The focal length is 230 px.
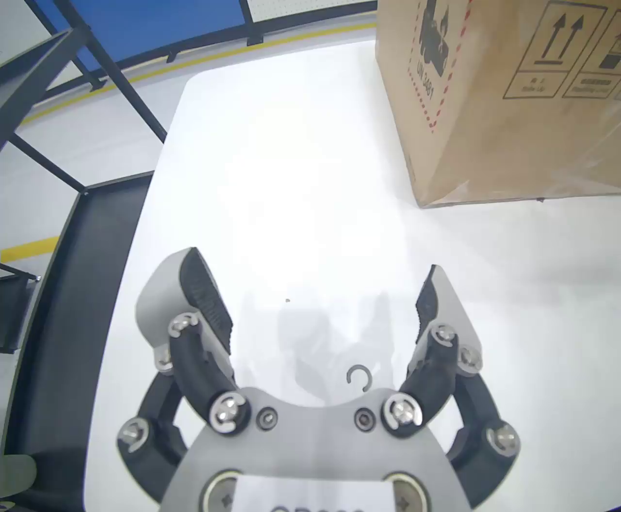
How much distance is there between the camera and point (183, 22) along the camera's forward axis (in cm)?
161.9

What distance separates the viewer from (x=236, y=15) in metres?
1.636

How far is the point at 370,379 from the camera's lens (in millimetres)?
166

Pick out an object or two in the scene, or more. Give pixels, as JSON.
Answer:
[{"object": "small c-shaped ring", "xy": [360, 377]}]

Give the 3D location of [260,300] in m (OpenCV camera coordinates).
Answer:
(-0.048, 0.038, 0.204)

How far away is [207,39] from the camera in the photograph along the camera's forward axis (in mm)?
1740

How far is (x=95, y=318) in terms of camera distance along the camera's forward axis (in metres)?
0.491

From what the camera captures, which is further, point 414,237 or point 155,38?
point 155,38

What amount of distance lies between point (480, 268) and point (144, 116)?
2.242ft

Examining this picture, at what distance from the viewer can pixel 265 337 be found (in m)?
0.189

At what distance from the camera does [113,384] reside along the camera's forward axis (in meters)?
0.187

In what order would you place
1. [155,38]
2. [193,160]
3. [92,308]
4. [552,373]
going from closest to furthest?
[552,373] → [193,160] → [92,308] → [155,38]

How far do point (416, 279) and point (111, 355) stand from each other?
10.97 inches

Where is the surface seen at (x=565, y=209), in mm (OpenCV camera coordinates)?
(236, -45, 201)

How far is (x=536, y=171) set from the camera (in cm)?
17.6

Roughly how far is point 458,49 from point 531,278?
17.6 cm

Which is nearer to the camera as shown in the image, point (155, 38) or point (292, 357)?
point (292, 357)

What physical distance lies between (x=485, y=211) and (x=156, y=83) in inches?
94.94
